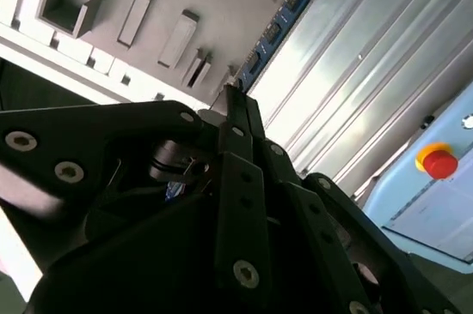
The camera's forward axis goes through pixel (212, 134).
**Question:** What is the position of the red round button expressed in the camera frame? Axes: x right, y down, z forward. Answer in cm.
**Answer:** (22.7, 2.9, 33.6)

